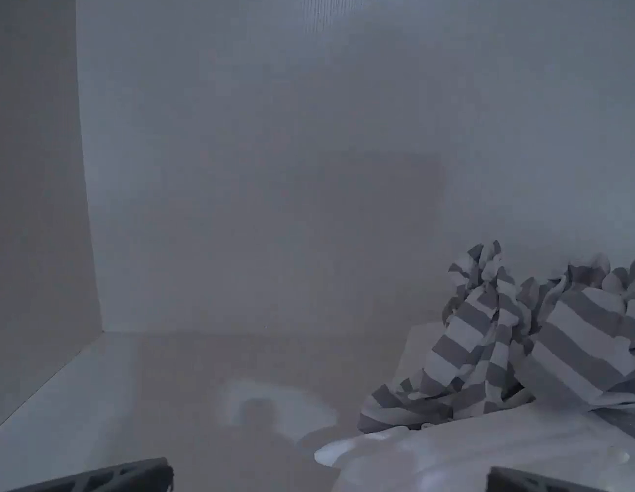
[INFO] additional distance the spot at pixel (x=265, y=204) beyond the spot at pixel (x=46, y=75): 4.5 in
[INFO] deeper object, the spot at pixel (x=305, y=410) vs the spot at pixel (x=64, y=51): the spot at pixel (x=64, y=51)
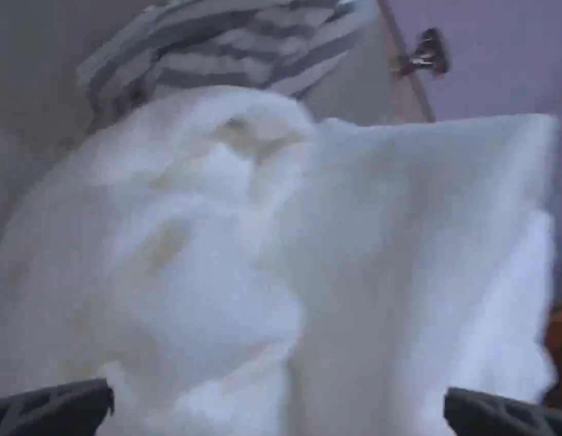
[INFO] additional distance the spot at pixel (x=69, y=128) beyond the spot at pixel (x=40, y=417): 23.1 in
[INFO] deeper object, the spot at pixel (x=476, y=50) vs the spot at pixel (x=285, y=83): the spot at pixel (x=476, y=50)
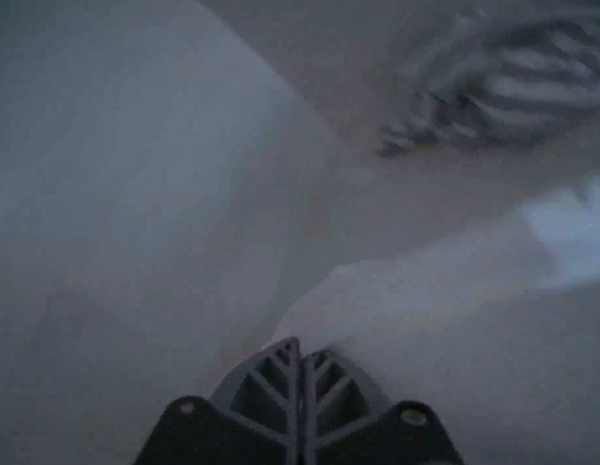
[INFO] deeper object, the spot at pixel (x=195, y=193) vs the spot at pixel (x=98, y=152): the spot at pixel (x=195, y=193)
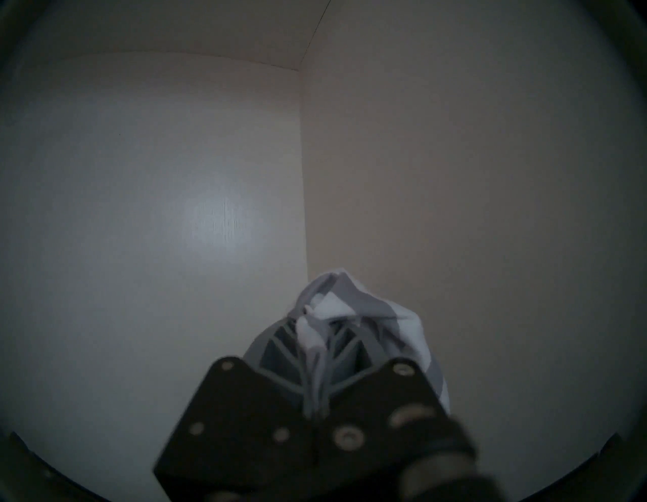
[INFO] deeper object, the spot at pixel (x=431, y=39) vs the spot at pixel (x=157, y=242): the spot at pixel (x=157, y=242)
